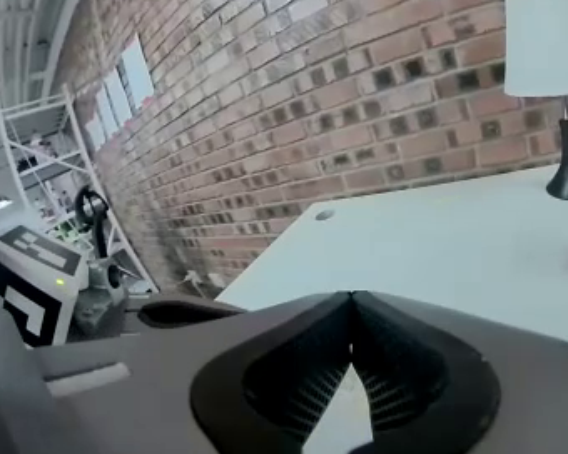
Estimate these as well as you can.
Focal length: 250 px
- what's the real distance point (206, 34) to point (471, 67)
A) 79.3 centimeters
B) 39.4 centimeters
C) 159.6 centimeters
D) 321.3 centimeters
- A) 79.3 centimeters
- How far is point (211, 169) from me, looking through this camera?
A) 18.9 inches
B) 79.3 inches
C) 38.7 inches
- C) 38.7 inches
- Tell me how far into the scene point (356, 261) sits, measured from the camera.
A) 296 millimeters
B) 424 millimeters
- B) 424 millimeters
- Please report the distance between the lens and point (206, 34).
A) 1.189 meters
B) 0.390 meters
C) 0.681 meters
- C) 0.681 meters
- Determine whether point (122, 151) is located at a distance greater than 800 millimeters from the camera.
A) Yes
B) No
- A) Yes
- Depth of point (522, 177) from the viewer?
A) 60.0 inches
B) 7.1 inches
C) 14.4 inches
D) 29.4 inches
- C) 14.4 inches
